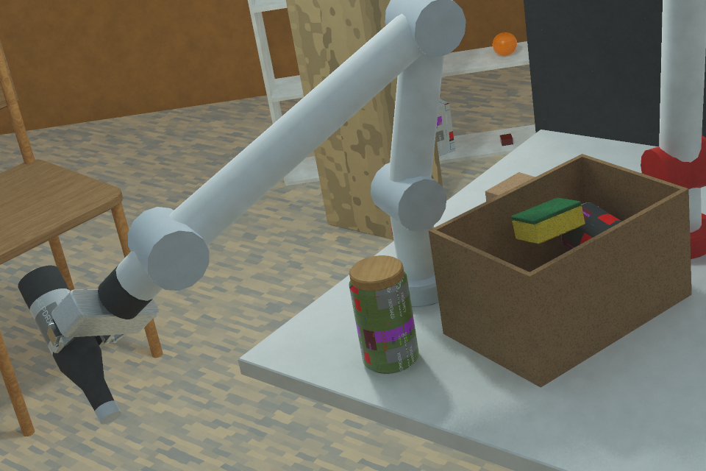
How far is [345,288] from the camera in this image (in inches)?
73.84

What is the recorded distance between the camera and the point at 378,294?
5.190 ft

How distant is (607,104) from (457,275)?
27.93 inches

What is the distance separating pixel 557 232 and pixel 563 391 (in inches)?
9.22

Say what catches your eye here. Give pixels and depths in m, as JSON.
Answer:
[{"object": "bottle", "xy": [77, 352], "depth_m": 1.570}]

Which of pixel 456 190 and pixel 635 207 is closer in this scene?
pixel 635 207

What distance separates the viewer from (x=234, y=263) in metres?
3.374

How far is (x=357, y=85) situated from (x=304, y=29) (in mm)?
1643

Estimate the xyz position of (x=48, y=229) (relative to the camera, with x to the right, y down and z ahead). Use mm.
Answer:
(-685, -12, 2673)

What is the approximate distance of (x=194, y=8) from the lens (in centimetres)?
439.9

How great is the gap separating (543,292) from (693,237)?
0.384 meters

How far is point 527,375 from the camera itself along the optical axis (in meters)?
1.577

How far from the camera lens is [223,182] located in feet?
4.993

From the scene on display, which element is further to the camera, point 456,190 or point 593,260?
point 456,190

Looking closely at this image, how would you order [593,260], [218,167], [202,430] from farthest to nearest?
[218,167] → [202,430] → [593,260]

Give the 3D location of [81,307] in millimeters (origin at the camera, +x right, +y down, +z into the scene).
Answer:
(-344, 91, 1505)

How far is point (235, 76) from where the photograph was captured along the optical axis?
14.833ft

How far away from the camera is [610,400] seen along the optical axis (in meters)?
1.515
